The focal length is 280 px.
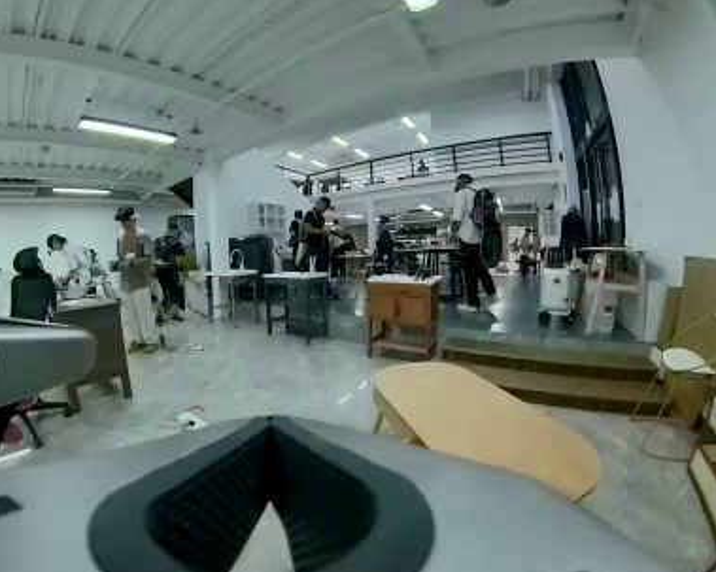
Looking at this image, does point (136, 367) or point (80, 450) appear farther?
point (136, 367)

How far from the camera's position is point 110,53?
1.309 metres

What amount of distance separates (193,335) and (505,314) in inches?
150.15

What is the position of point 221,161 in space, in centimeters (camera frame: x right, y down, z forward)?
(-211.2, -205.9, 399.0)

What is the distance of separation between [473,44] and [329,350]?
3.298 meters

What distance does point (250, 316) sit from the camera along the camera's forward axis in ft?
13.706

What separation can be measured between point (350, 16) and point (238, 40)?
36.84 inches

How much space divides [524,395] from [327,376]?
1486 mm

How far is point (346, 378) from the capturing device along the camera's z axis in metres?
2.325

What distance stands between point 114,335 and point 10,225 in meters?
4.521

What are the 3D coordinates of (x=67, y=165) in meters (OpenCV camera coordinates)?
(-4.764, -2.114, 2.924)

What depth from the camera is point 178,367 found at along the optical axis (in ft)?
7.271

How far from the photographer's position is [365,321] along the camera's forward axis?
3.231 metres

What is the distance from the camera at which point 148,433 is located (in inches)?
49.44

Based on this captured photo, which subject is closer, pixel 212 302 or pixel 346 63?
pixel 346 63

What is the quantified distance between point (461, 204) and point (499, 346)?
5.530ft

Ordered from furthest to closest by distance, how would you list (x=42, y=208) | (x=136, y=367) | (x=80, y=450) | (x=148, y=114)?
1. (x=42, y=208)
2. (x=148, y=114)
3. (x=136, y=367)
4. (x=80, y=450)

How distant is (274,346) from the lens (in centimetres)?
301.7

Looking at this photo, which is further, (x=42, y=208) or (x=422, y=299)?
(x=42, y=208)

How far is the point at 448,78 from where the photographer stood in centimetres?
246.2

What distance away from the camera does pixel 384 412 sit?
1257mm

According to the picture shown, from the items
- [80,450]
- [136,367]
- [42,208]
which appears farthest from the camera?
[42,208]

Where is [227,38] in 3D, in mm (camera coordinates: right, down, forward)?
(-918, -2050, 1691)
